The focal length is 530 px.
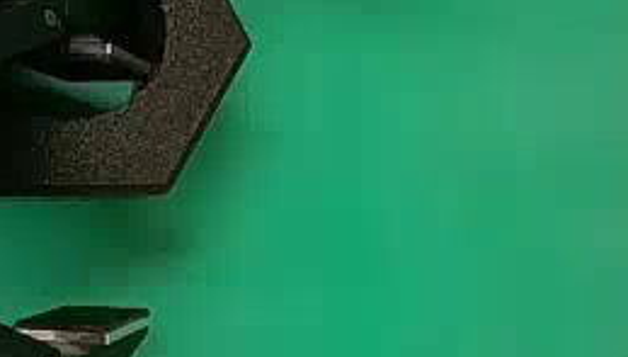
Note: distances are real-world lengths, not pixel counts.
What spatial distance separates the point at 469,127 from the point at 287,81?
0.103m

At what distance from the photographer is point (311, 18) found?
0.260m

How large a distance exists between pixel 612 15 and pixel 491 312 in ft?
0.719

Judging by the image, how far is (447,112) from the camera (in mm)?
277

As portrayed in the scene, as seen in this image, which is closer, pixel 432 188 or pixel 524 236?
pixel 432 188

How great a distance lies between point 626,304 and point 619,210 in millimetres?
63

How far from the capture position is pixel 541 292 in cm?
29.3

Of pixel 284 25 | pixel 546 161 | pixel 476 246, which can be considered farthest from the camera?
pixel 546 161

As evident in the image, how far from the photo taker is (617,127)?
0.330 metres

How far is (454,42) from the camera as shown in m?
0.283

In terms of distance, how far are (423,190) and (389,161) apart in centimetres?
2.4

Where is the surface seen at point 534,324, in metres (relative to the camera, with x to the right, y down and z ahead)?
(0.128, 0.085, 0.290)

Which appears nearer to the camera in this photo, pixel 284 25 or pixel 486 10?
pixel 284 25

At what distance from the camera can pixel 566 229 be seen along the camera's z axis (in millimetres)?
305

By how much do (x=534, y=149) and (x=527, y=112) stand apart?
22 mm

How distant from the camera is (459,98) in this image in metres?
0.281

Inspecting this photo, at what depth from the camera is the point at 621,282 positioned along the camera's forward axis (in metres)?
0.322

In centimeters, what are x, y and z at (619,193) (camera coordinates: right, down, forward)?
(20.3, 0.9, 32.6)

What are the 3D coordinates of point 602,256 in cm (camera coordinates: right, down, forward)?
(18.5, 5.0, 31.6)

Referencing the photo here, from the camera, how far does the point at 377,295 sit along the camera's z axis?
0.259m

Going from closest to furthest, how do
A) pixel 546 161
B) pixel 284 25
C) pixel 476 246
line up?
pixel 284 25 < pixel 476 246 < pixel 546 161

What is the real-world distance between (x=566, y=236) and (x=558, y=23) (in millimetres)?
133

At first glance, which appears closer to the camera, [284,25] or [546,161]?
[284,25]
